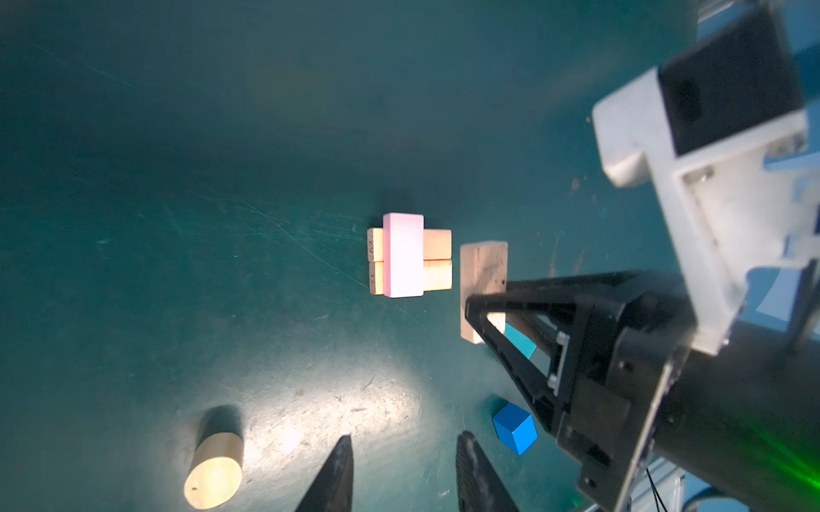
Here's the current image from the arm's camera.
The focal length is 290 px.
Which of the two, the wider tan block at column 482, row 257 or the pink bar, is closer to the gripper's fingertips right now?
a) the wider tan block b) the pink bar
a
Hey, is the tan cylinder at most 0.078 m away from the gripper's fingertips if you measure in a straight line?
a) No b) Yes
a
